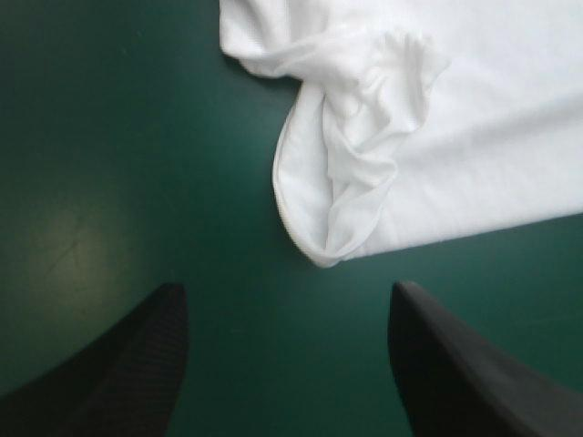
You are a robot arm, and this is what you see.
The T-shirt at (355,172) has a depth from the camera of 0.25 m.
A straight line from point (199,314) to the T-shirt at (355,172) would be 0.12 m long.
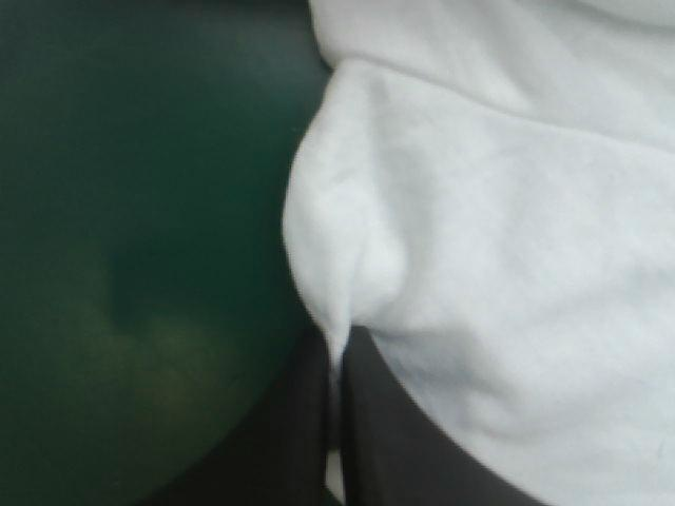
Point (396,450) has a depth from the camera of 0.07 m.
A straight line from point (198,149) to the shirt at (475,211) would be 0.07 m long.
